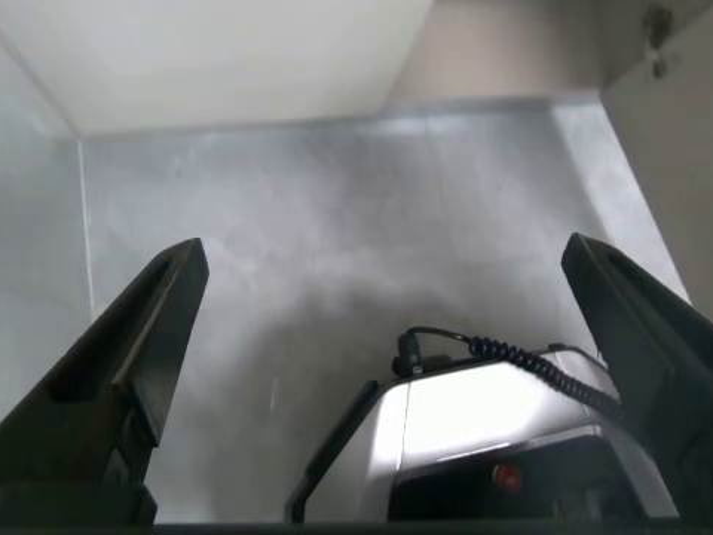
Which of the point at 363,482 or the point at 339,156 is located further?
the point at 339,156

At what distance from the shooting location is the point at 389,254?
772mm

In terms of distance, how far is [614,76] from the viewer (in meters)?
0.750

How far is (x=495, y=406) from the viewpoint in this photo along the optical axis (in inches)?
19.49

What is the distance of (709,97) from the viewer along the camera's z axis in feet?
2.027

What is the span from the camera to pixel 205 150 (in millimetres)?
720

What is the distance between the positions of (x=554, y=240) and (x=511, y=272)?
105 millimetres

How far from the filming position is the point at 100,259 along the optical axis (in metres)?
0.670

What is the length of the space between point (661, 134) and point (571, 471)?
1.629ft

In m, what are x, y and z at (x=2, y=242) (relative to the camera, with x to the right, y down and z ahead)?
(-0.339, -0.023, 0.455)

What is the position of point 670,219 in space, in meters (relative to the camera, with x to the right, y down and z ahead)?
(0.471, -0.072, 0.725)

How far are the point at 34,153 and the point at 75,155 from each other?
127mm

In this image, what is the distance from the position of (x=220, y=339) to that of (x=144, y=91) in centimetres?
34.5

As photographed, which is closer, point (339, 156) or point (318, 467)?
point (318, 467)

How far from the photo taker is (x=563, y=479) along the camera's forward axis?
1.650 ft

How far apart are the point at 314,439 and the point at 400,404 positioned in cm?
28.1

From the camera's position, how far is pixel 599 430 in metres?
0.517

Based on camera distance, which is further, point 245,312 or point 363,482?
point 245,312

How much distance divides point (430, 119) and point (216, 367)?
52.2cm

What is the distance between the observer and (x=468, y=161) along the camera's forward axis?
0.825m

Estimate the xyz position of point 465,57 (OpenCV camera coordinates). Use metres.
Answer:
(0.162, -0.312, 0.720)
